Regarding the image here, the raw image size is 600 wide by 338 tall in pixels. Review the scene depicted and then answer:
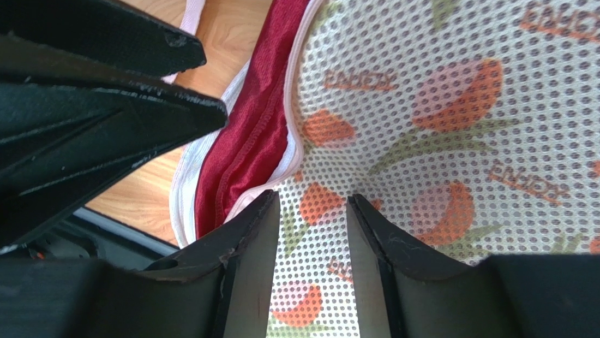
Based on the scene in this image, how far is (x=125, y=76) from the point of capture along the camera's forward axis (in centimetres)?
9.7

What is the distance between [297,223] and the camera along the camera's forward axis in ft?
0.541

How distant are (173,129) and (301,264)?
90 mm

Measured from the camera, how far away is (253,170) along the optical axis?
0.546 ft

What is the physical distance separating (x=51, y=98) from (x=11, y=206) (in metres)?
0.041

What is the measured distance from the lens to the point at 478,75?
0.108 m

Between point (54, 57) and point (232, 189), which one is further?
point (232, 189)

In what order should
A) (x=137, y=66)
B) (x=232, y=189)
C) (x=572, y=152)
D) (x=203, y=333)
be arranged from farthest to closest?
(x=232, y=189)
(x=137, y=66)
(x=572, y=152)
(x=203, y=333)

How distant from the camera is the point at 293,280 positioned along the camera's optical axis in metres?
0.172

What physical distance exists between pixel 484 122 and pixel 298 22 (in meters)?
0.077

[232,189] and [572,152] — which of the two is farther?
[232,189]

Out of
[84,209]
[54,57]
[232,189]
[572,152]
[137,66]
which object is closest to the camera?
[54,57]

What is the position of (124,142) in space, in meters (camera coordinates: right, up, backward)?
(-0.054, 0.008, -0.109)

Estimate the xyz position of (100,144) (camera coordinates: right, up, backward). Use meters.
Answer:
(-0.059, 0.007, -0.105)

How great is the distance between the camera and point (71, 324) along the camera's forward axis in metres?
0.033

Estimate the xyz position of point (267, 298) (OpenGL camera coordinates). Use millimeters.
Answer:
(-11, -45, -124)

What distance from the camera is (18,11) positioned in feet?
0.344

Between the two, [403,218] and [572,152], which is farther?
[403,218]

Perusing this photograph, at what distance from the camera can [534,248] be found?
0.119m

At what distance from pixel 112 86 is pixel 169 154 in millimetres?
155

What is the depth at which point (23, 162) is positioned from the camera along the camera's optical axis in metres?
0.095

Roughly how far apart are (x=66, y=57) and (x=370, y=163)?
104mm
